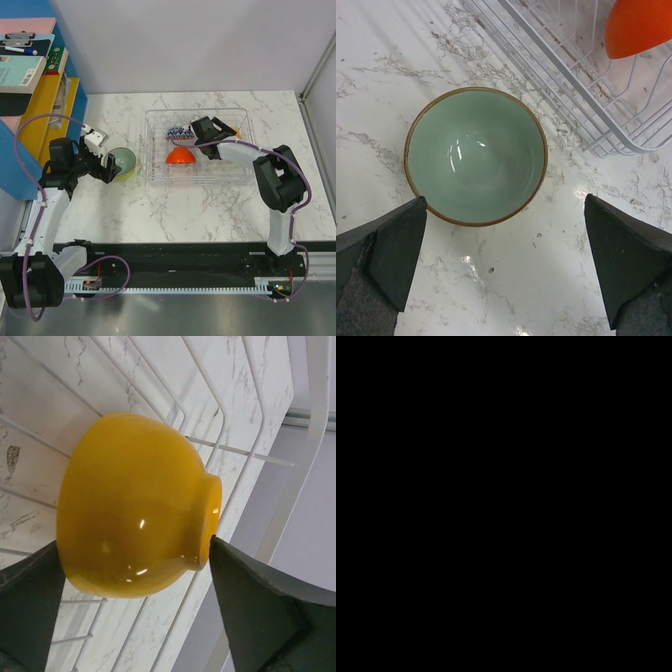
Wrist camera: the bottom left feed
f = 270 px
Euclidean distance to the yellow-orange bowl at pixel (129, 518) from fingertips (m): 0.04
